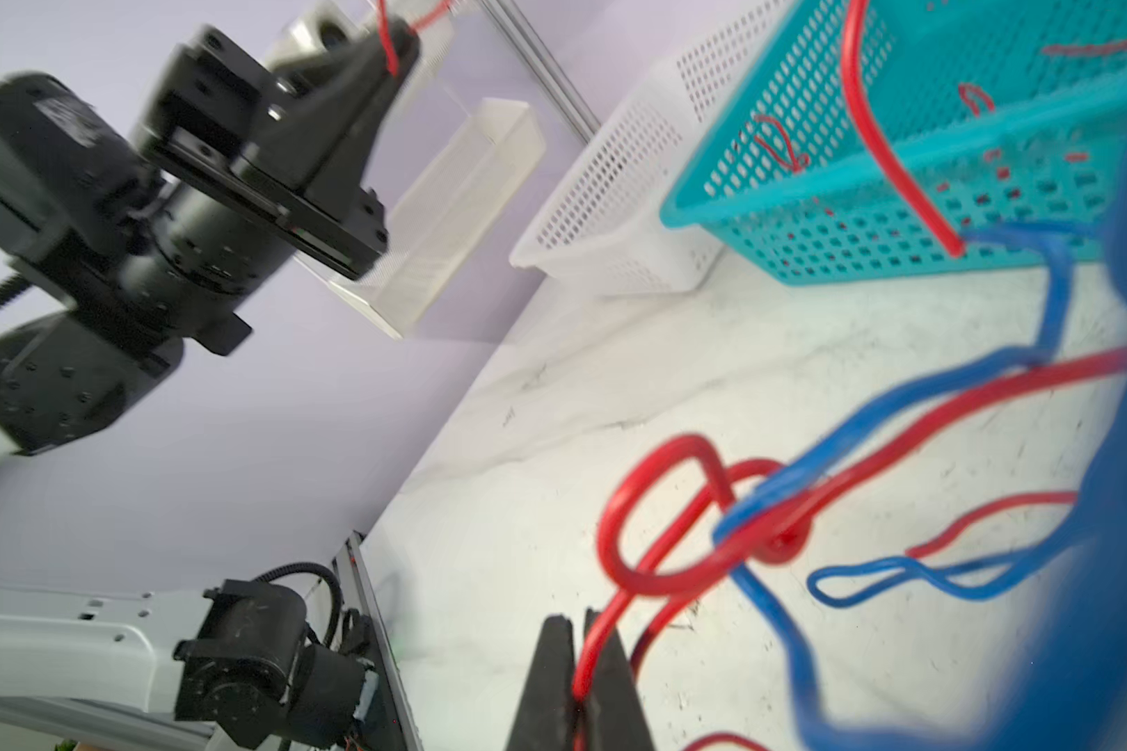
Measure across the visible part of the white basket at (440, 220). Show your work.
True span: about 32.2 cm
Opposite edges: (361, 311), (534, 117)
Apparent span = sqrt((534 - 361)^2 + (311 - 117)^2) = 260 px
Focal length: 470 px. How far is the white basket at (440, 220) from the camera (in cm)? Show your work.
Depth = focal length * true span / apparent span = 470 * 32.2 / 260 = 58.2 cm
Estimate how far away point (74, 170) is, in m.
0.217
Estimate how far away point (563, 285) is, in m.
0.687
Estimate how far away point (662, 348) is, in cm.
42.1
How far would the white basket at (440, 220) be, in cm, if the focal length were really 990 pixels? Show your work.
Depth = focal length * true span / apparent span = 990 * 32.2 / 260 = 122.6 cm
